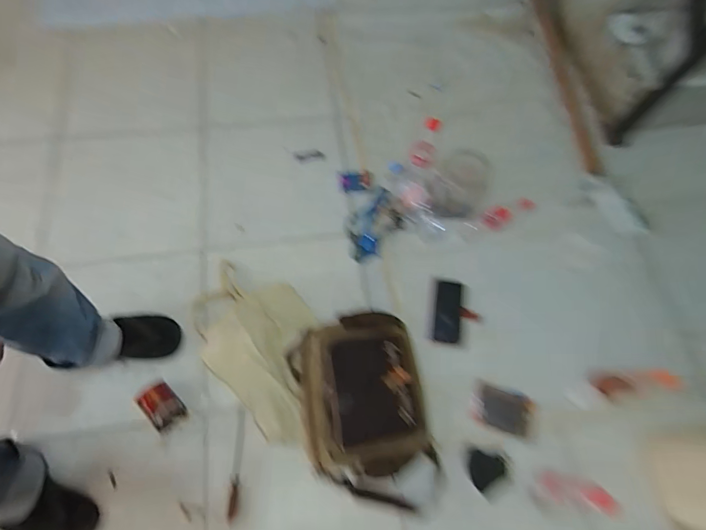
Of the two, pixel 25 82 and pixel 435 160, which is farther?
pixel 25 82

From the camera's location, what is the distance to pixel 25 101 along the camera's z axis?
1.148 m

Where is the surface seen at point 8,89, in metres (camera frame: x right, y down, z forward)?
(-1.020, -0.520, 1.145)

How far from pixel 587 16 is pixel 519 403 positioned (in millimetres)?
1392

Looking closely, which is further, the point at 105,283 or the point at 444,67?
the point at 444,67

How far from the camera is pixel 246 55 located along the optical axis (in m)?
1.301

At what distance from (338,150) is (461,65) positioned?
0.516 m

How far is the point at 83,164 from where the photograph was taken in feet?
3.807

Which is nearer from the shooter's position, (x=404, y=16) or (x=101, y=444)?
(x=101, y=444)

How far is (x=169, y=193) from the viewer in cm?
120.2

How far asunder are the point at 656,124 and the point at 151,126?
1.500m

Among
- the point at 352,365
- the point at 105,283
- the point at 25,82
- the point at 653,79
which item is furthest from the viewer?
the point at 25,82

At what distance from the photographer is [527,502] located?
31.74 inches

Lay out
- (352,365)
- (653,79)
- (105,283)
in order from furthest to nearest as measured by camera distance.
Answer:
(653,79)
(105,283)
(352,365)

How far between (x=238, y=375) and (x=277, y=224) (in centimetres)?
43.9

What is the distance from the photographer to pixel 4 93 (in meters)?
1.136

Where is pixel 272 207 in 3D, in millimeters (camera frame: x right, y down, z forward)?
(-244, -175, 1175)

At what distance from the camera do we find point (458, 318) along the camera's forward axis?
3.174 ft

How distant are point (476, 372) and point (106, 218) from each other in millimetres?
1148

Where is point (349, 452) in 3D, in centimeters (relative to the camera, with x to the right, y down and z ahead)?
(-0.7, 37.0, 76.1)

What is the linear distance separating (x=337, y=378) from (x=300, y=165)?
25.02 inches

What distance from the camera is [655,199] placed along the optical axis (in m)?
1.153

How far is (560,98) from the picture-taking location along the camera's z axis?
122.7 centimetres
